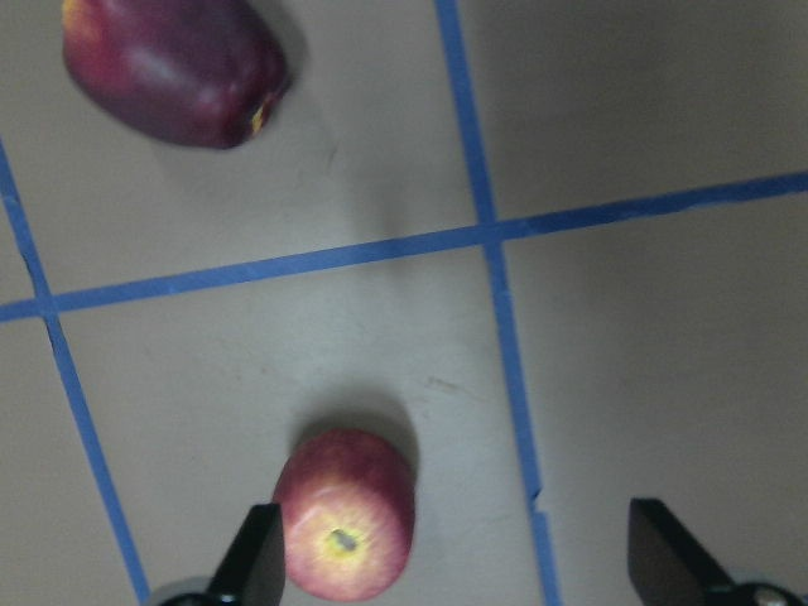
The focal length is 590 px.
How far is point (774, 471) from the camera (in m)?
0.312
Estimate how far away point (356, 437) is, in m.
0.304
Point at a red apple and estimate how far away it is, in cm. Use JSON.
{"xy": [345, 529], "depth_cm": 26.8}
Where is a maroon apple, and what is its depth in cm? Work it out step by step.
Position in the image: (177, 71)
Endpoints: (70, 75), (287, 75)
Size in pixels = 287 - 70 = 217 px
Actual size ≈ 8.6 cm
Depth = focal length * actual size / size in pixels = 590 * 8.6 / 217 = 23.4 cm
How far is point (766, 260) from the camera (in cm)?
28.6
